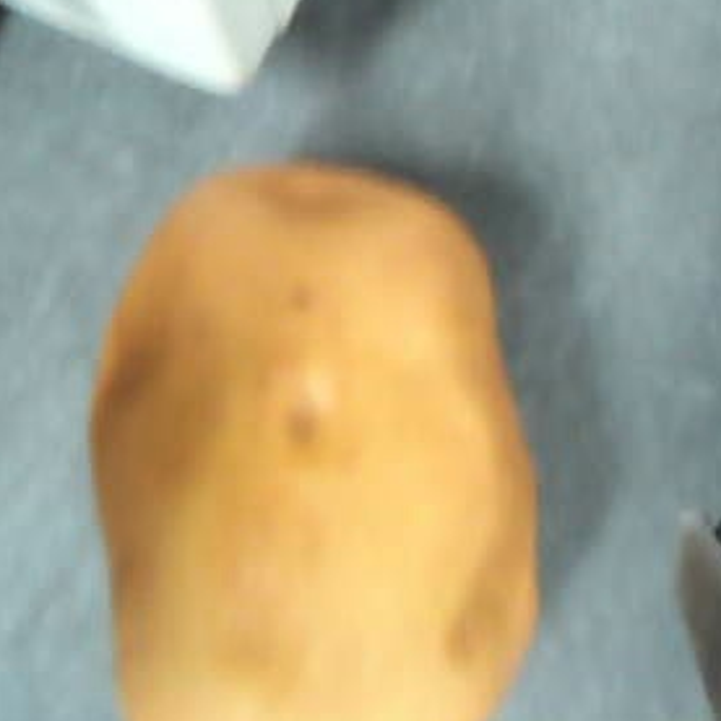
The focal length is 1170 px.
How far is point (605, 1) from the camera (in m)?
0.209
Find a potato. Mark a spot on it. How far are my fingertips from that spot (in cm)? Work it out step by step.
Where the fingertips would meet: at (298, 539), depth ≈ 13.4 cm
Potato: at (316, 490), depth ≈ 14.5 cm
Forward = object depth − fingertip depth = 14.5 − 13.4 = 1.1 cm
Right of the fingertips ≈ 0.2 cm
Down from the fingertips ≈ -0.4 cm
Straight-line distance = √(forward² + right² + down²) = √(1.1² + 0.2² + (-0.4)²) = 1.2 cm
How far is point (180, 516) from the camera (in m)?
0.149
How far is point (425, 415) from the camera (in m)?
0.147
